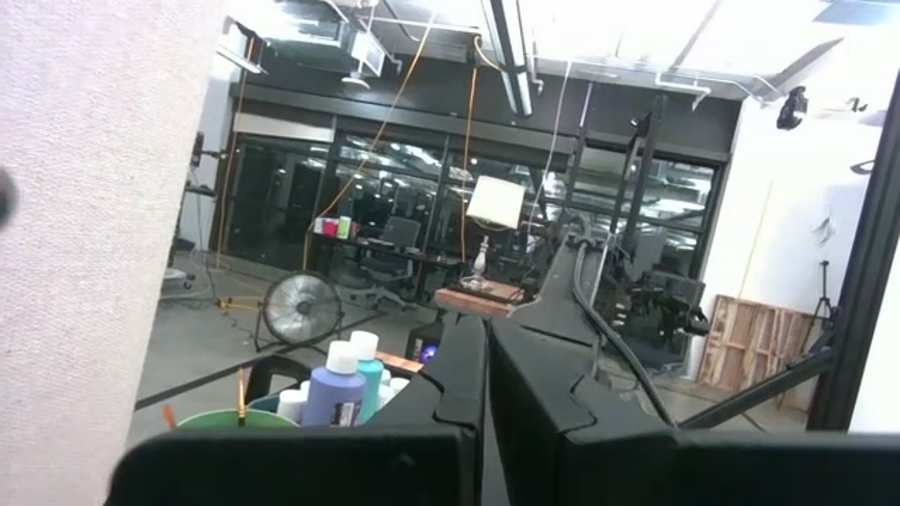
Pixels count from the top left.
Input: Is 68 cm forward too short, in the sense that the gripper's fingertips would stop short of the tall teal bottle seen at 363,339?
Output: no
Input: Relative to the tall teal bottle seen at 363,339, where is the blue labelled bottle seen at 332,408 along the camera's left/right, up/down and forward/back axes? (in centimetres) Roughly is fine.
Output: left: 2, down: 5, back: 6
